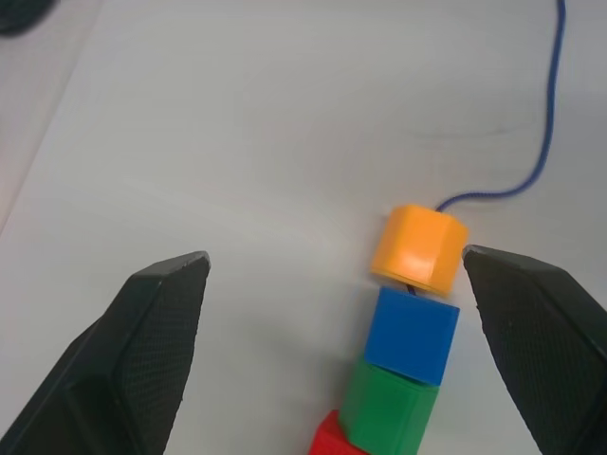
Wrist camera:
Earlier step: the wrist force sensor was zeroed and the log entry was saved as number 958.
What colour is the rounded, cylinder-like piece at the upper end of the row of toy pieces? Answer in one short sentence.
The rounded piece is orange.

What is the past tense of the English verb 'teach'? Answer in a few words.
It is 'taught'.

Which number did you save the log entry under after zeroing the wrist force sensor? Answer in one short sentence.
I saved the log entry as number 958.

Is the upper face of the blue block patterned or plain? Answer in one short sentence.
The upper face of the blue block is plain, with no pattern.

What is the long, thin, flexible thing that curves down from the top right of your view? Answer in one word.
String

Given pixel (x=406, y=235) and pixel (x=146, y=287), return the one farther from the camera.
It would be pixel (x=406, y=235).

